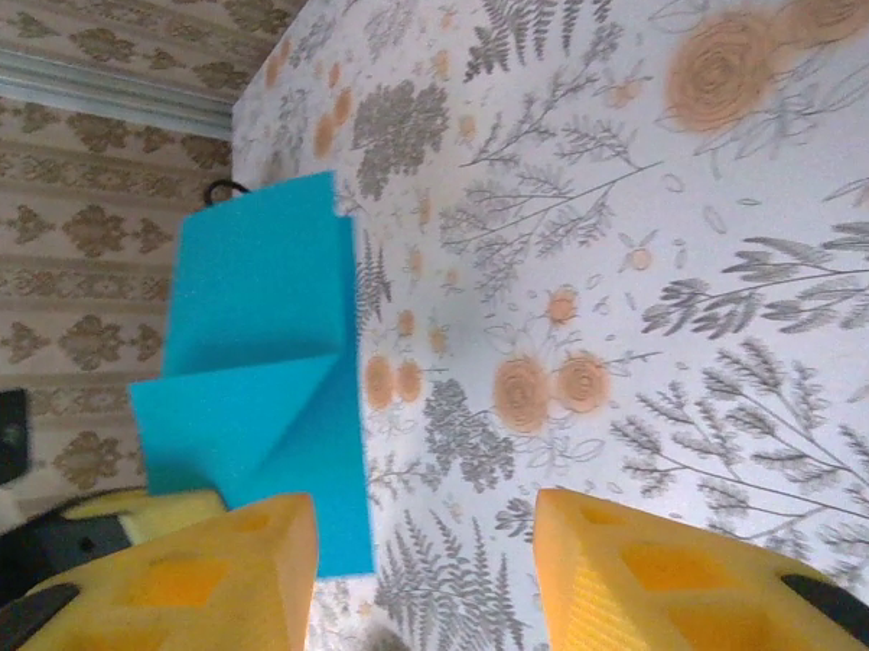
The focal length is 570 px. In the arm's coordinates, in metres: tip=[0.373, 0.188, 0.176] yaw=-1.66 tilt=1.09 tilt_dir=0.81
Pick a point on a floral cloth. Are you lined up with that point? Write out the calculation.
Floral cloth: at (605, 166)
Going straight down, the gripper lands at: (838, 447)
Offset right in the picture ≈ -0.077 m
Offset up in the picture ≈ 0.123 m
Picture right, in the arm's axes = (cos(yaw), sin(yaw)) = (cos(-1.66), sin(-1.66)) = (-0.089, -0.996)
Picture up, in the arm's axes = (-sin(yaw), cos(yaw)) = (0.996, -0.089)
Move = offset right · picture right + offset up · picture up = -0.077 · (-0.089, -0.996) + 0.123 · (0.996, -0.089) = (0.129, 0.066) m
Goal = tip + move = (0.373, 0.188) + (0.129, 0.066) = (0.502, 0.254) m
Length of the move = √(0.129² + 0.066²) = 0.145 m
Lined up (within 0.02 m)? 0.145 ≥ 0.02, so no
